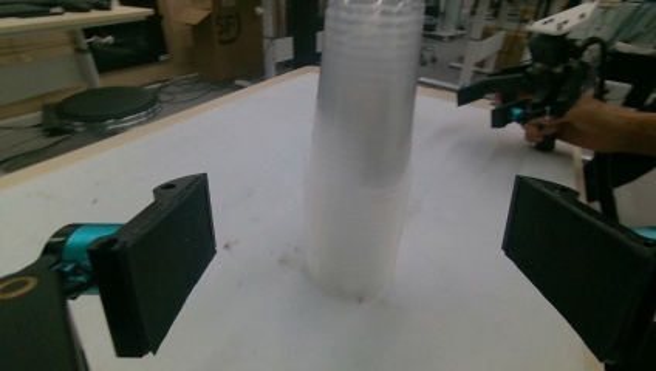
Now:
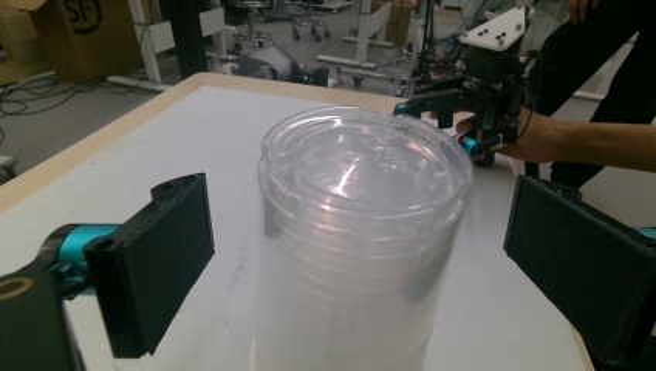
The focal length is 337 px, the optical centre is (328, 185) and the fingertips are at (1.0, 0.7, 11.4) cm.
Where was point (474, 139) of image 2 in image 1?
[522, 109]
